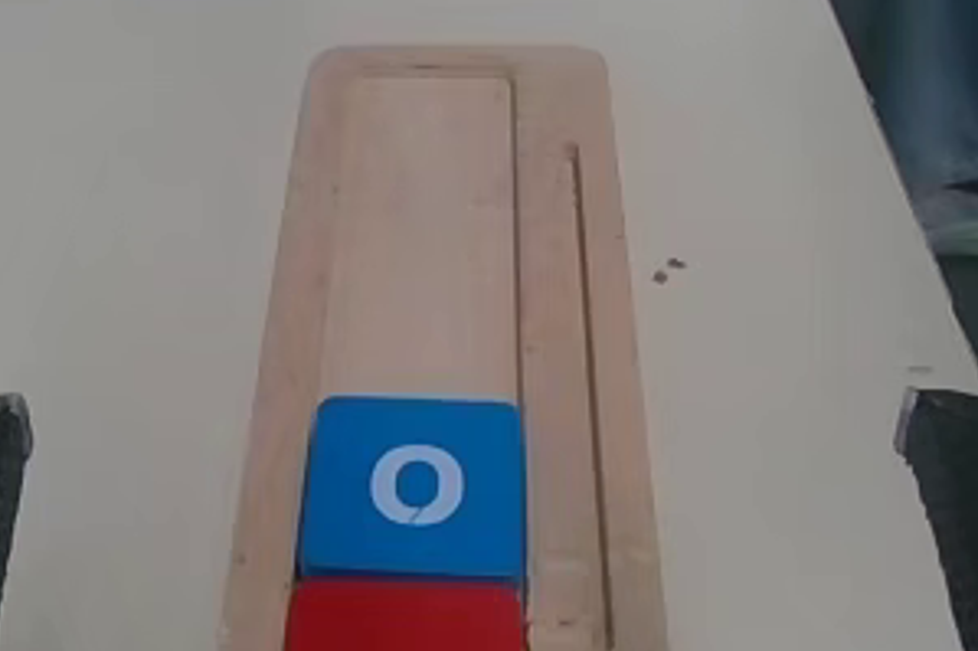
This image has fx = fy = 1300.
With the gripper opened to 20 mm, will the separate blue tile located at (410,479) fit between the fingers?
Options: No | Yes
No

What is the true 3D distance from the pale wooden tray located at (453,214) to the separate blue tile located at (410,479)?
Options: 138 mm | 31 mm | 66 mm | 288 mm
66 mm

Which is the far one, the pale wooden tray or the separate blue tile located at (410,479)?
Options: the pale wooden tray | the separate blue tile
the pale wooden tray

